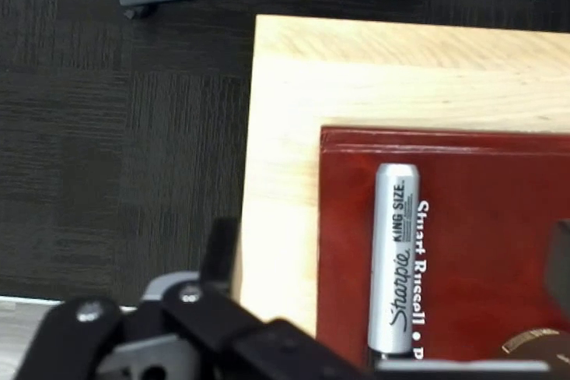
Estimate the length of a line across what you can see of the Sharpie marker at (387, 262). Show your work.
True size ≈ 2.1 cm
Edges: (371, 262), (414, 263)
Apparent size = √((414 − 371)² + (263 − 262)²) = 43 px
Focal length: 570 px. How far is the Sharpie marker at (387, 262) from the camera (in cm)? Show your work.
Depth = focal length × true size / apparent size = 570 × 2.1 / 43 = 27.8 cm
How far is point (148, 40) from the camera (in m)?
1.197
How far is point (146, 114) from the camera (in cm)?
119.9
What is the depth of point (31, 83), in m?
1.203
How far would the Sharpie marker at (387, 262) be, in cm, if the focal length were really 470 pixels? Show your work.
Depth = focal length × true size / apparent size = 470 × 2.1 / 43 = 23.0 cm
